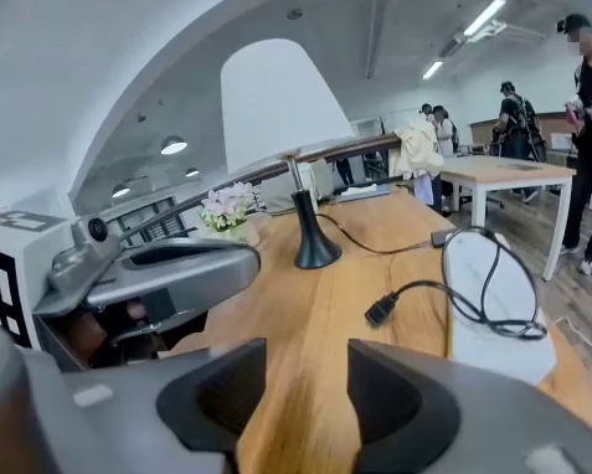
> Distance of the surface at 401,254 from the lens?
28.4 cm.
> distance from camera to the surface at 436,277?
20.9 cm.
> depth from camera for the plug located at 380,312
17.9 cm.
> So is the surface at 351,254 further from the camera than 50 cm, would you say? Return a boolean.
False
